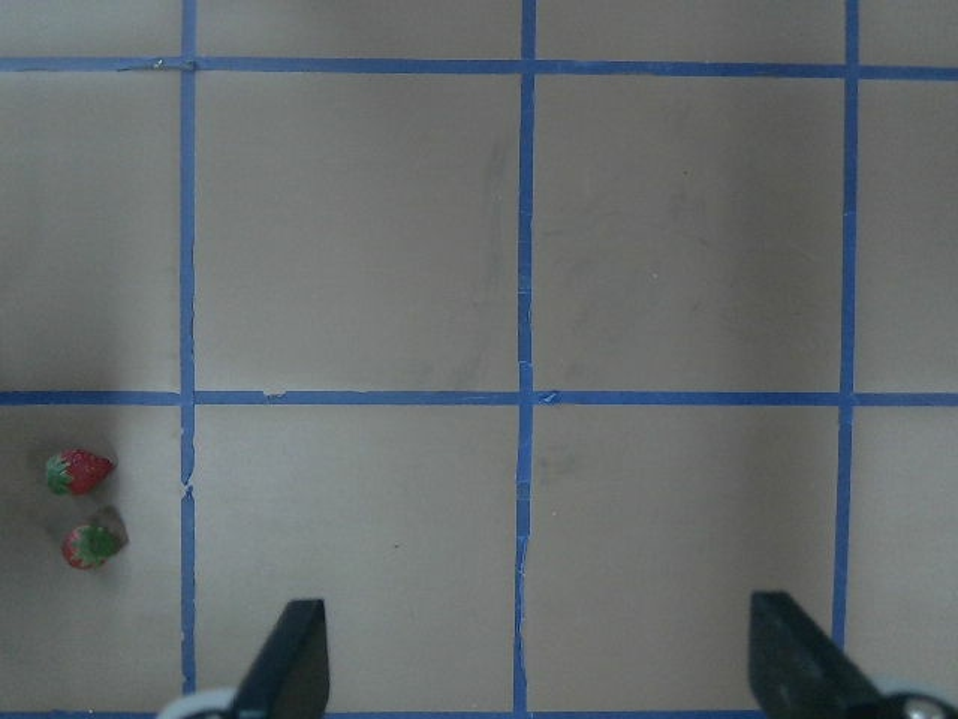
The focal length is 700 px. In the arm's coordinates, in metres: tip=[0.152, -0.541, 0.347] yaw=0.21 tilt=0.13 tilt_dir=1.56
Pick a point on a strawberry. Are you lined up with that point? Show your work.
Strawberry: at (75, 471)
Where the gripper would land: (490, 454)
Error right in the image ≈ -0.285 m
Error up in the image ≈ -0.004 m
Image right, in the arm's axes = (cos(yaw), sin(yaw)) = (cos(0.21), sin(0.21)) = (0.978, 0.208)
Image up, in the arm's axes = (-sin(yaw), cos(yaw)) = (-0.208, 0.978)
Move = error right × image right + error up × image up = -0.285 × (0.978, 0.208) + (-0.004) × (-0.208, 0.978) = (-0.278, -0.063) m
Target = tip + move = (0.152, -0.541) + (-0.278, -0.063) = (-0.126, -0.604) m
Distance to move = √((-0.278)² + (-0.063)²) = 0.285 m
Lined up (within 0.02 m)? 0.285 ≥ 0.02, so no
